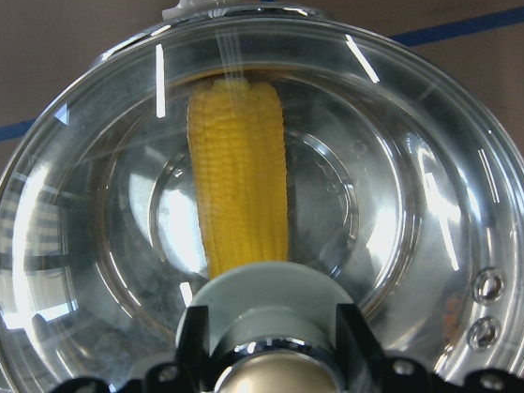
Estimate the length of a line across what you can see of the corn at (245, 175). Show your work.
Actual span ~ 4.8 cm
Opposite edges: (194, 181), (285, 171)
Span in the image = sqrt((285 - 194)**2 + (181 - 171)**2) = 92 px
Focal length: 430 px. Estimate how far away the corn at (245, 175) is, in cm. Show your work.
Depth = focal length * actual span / span in the image = 430 * 4.8 / 92 = 22.4 cm
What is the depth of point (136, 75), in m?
0.173
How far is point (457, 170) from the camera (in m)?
0.196
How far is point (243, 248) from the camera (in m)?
0.228
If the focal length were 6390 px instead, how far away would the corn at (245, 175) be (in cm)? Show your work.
Depth = focal length * actual span / span in the image = 6390 * 4.8 / 92 = 333.4 cm
